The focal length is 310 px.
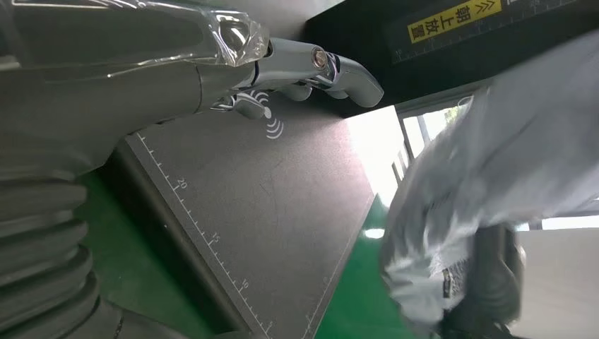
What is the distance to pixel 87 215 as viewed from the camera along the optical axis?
201 mm

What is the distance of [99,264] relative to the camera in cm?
20.3
